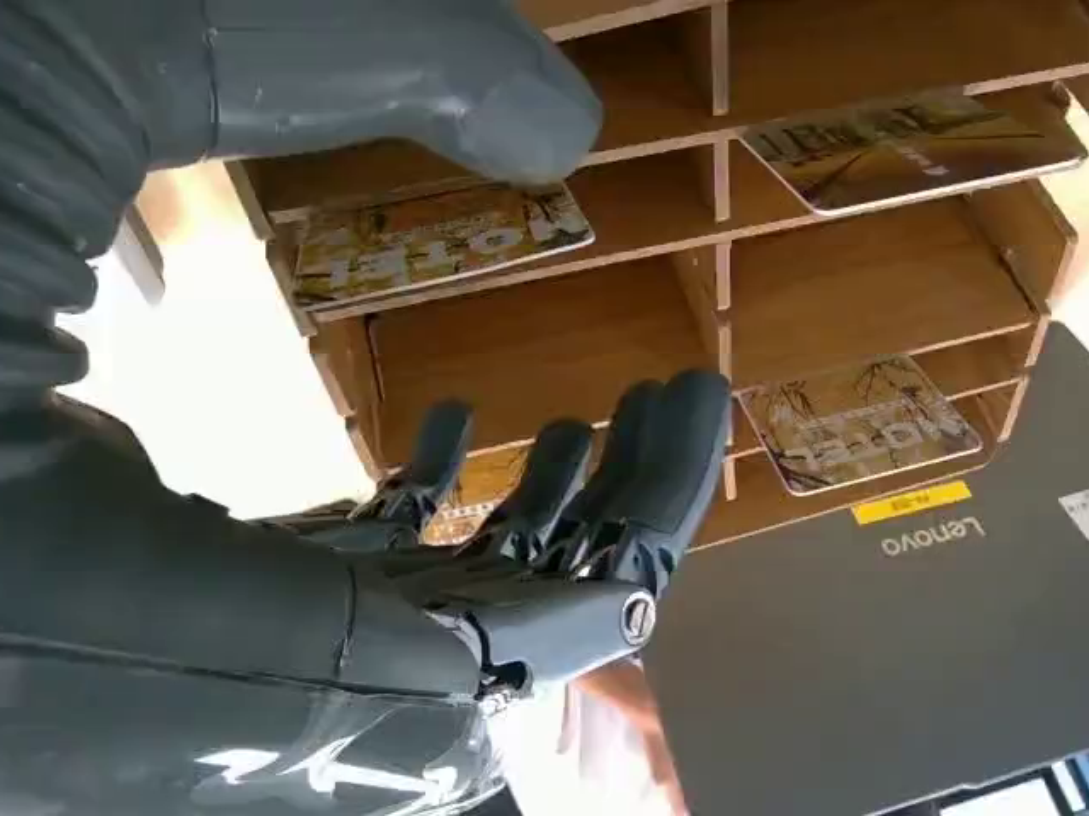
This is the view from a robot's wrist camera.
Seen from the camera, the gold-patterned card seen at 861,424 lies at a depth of 20.5 cm.
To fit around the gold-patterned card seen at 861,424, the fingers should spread 5.5 cm.
